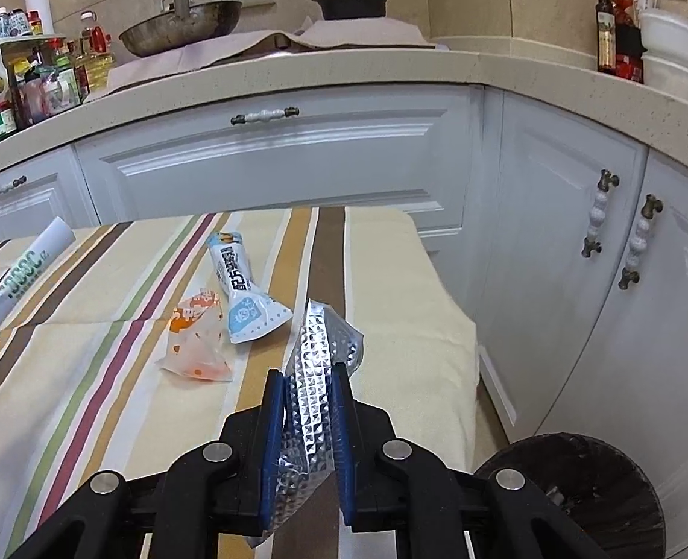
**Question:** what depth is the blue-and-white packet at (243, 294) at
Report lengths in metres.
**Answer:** 0.244 m.

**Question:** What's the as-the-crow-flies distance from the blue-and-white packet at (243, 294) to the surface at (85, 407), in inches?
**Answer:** 5.4 in.

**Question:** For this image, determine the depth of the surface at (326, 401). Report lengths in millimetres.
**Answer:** 108 mm.

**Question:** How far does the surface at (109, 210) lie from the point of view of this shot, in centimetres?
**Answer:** 62.9 cm.

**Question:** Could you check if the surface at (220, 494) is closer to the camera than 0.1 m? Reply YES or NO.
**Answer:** YES.

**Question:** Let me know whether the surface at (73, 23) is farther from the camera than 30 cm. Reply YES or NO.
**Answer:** YES.

